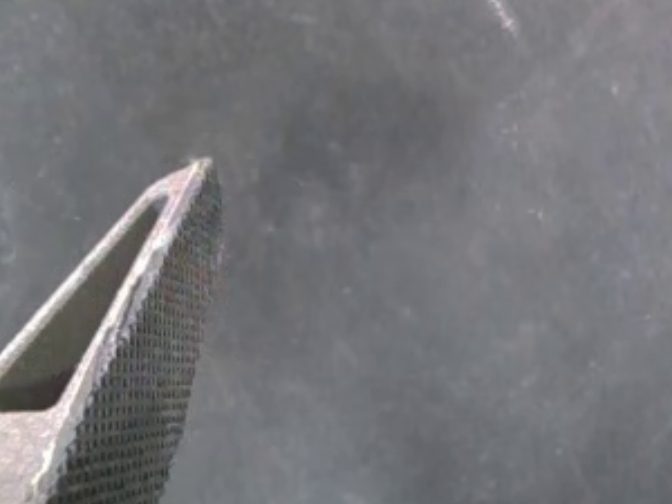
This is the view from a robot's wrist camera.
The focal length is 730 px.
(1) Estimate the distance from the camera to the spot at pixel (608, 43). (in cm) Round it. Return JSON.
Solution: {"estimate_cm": 27}
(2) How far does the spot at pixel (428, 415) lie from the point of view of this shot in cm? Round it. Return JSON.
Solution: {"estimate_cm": 25}
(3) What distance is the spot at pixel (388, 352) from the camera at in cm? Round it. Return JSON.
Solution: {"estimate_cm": 25}
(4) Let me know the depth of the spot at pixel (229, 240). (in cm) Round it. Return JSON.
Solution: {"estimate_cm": 25}
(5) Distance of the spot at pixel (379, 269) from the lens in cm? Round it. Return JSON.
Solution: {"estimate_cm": 25}
